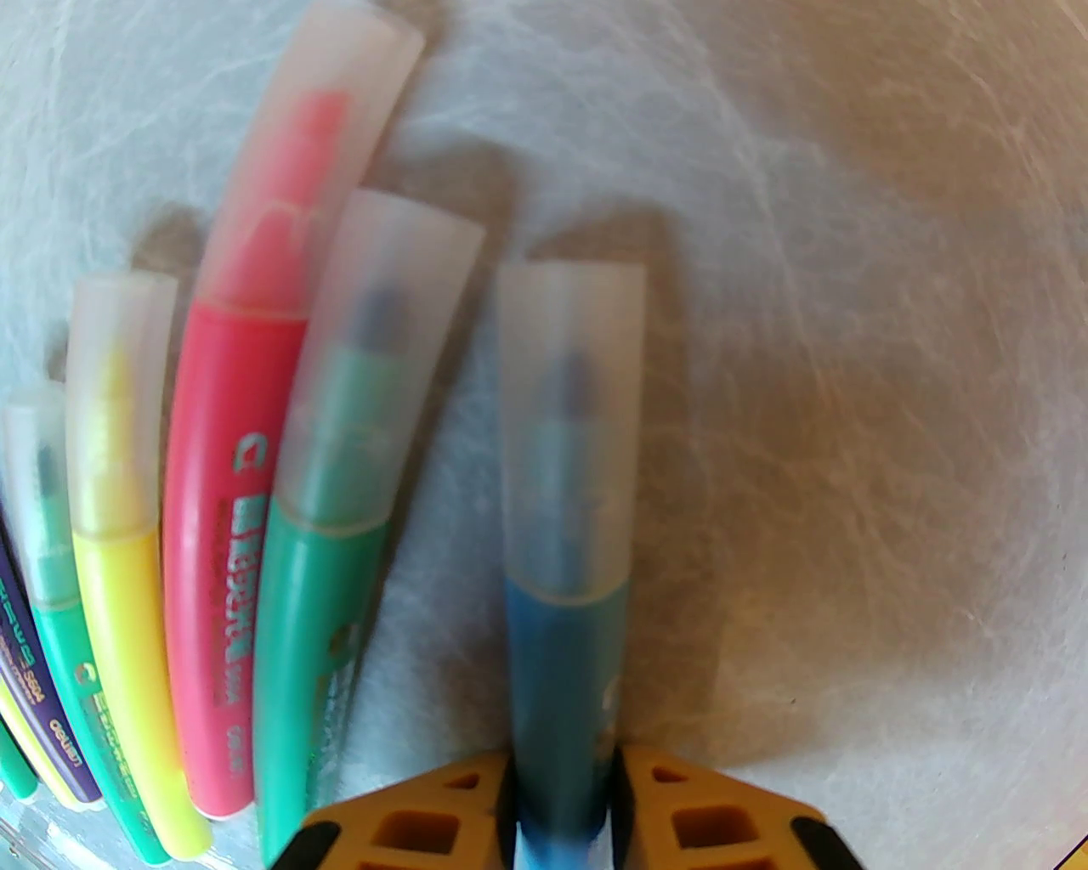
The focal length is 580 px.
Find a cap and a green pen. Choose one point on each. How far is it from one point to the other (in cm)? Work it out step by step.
Cap: pixel (568, 319), depth ≈ 5.8 cm
Green pen: pixel (402, 258), depth ≈ 5.7 cm
Gap across the image ≈ 1.9 cm
Depth gap = 5.8 - 5.7 = 0.1 cm
Straight-line distance = √(gap across the image² + depth gap²) = √(1.9² + 0.1²) = 1.9 cm
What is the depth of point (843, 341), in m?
0.07
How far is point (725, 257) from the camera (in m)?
0.06
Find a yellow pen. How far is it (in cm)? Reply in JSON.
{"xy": [122, 313], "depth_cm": 5.7}
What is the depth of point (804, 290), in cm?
6.3
